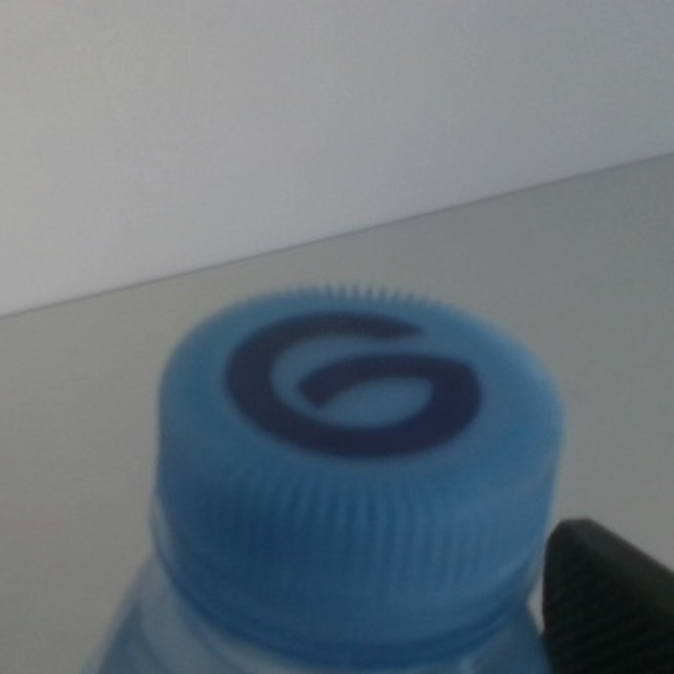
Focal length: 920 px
> Advance the TCP 38 cm along its approach direction: would it remain short of the blue cap at pixel <359, 456>? Answer yes or no.
No.
> Operator question: is the blue cap at pixel <359, 456> to the gripper's left in this view? Answer yes or no.
No.
